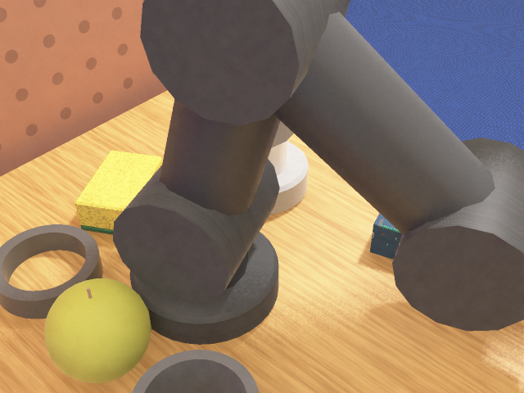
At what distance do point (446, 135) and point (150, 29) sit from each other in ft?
0.691

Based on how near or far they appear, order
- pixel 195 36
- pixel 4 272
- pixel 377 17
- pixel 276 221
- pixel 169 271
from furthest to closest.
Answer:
pixel 377 17, pixel 276 221, pixel 4 272, pixel 169 271, pixel 195 36

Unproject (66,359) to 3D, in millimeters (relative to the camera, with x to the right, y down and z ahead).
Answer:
(-147, 122, 510)

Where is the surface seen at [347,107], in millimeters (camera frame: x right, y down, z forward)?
(54, -56, 427)

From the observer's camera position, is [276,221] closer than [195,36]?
No

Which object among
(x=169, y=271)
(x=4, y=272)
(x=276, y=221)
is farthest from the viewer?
(x=276, y=221)

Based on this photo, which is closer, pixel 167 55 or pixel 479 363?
pixel 167 55

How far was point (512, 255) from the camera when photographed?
451 mm

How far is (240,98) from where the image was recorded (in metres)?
0.410

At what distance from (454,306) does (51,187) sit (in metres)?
0.459

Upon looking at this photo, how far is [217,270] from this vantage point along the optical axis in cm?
51.9

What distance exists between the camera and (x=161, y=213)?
0.503 meters

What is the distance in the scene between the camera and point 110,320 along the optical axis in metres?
0.512

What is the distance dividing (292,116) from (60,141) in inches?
19.35

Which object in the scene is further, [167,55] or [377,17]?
[377,17]

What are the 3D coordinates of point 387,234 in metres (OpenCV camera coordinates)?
(0.119, 0.036, 0.641)

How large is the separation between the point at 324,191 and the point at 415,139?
0.970ft

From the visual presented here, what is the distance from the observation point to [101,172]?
0.707m

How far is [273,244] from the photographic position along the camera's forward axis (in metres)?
0.675

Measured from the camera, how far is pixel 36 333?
592mm

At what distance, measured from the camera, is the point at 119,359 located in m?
0.515

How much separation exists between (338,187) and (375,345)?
216 mm

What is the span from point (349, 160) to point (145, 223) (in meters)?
0.168
